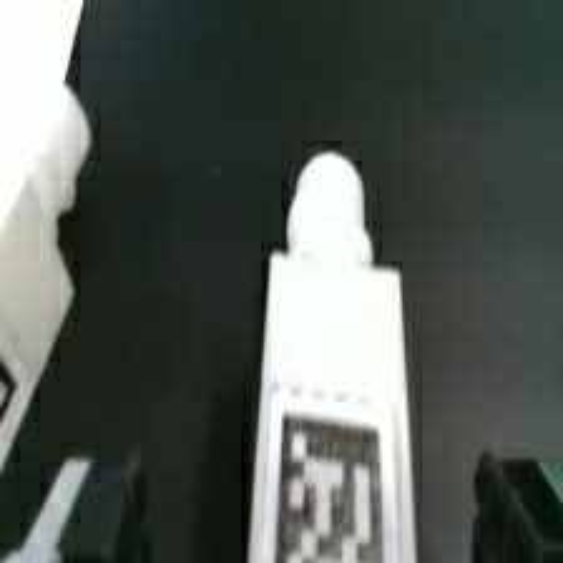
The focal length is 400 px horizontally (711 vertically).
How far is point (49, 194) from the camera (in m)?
0.11
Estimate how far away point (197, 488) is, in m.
0.10
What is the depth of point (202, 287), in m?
0.12
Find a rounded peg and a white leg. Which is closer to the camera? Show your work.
Rounded peg: pixel (330, 207), depth ≈ 10.5 cm
White leg: pixel (333, 378), depth ≈ 8.1 cm
Depths: 8.1 < 10.5
Closer to the camera: white leg
